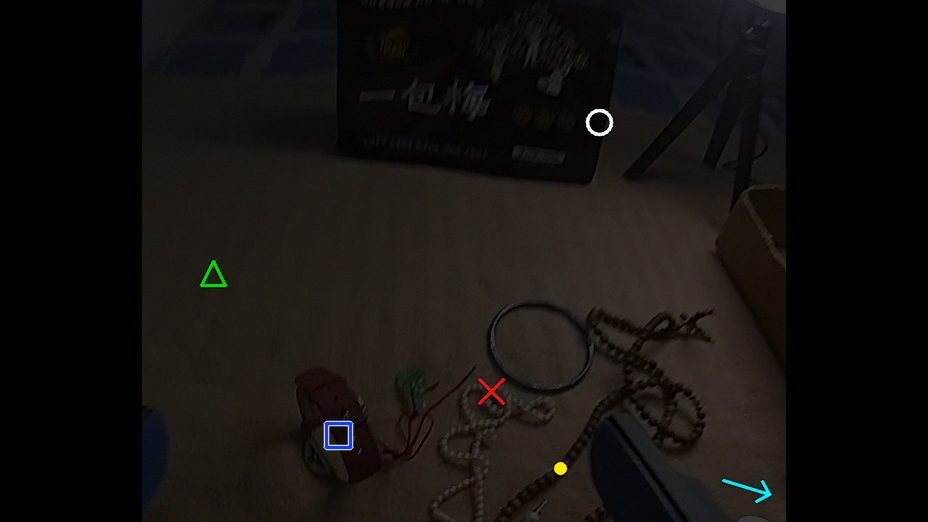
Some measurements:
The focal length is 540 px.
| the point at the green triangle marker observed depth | 0.345 m |
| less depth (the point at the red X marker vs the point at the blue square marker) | the point at the blue square marker |
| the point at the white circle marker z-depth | 0.459 m |
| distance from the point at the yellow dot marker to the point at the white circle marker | 0.300 m |
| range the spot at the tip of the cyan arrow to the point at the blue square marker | 0.272 m |
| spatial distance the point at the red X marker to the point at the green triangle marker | 0.203 m |
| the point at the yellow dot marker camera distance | 0.283 m |
